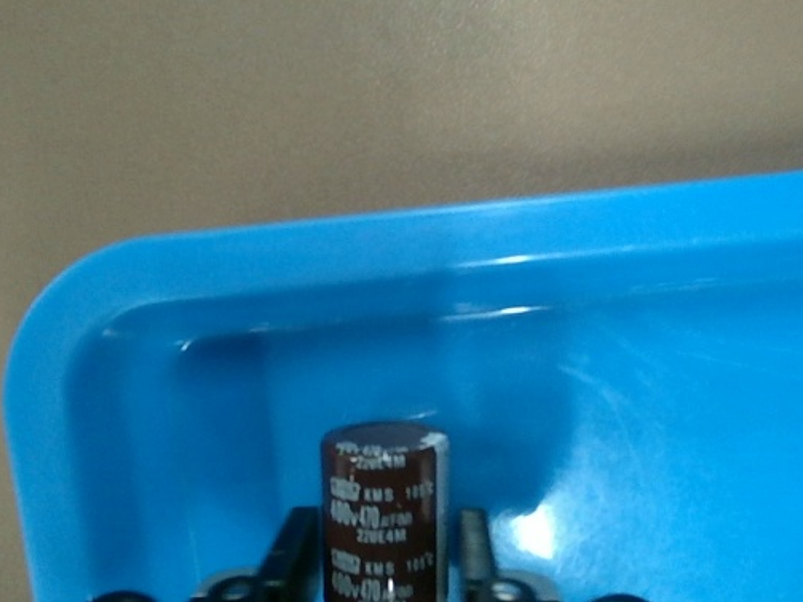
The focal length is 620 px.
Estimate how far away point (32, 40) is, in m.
0.15
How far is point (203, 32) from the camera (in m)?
0.15
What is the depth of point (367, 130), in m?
0.15
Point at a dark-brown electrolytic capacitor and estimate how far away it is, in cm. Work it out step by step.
Pixel: (383, 529)
Edge pixels: (323, 538), (446, 538)
Apparent size = 446 - 323 = 123 px
True size: about 2.7 cm
Depth = focal length * true size / apparent size = 620 * 2.7 / 123 = 13.6 cm
